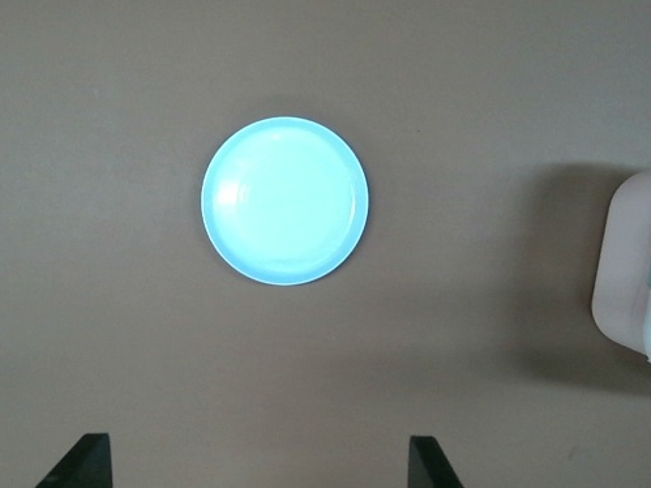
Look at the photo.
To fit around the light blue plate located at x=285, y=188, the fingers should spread 19 cm.
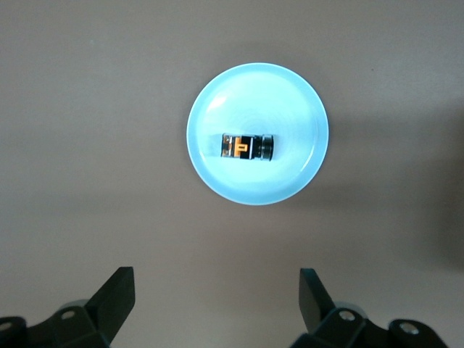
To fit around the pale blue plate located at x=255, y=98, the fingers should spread 19 cm.
